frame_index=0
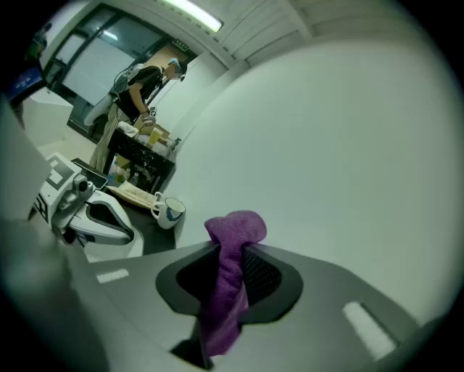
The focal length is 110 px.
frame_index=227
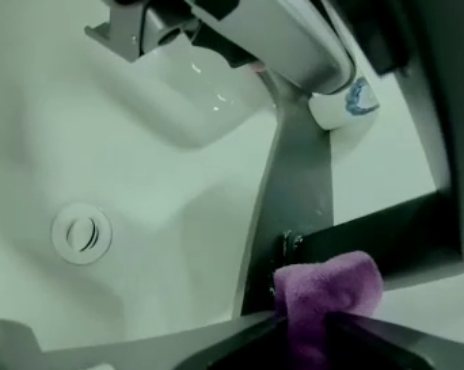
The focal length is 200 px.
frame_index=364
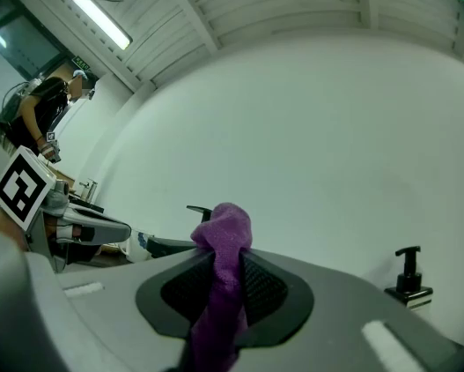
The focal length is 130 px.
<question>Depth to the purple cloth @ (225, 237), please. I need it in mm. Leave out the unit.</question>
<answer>103</answer>
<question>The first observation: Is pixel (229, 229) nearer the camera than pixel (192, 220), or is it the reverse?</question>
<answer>pixel (229, 229)</answer>
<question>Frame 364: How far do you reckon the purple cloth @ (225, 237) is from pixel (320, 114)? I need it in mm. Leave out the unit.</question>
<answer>406</answer>
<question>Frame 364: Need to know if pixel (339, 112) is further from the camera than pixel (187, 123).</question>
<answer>No</answer>
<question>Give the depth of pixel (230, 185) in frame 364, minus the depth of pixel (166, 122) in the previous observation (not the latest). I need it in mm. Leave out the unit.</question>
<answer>58</answer>
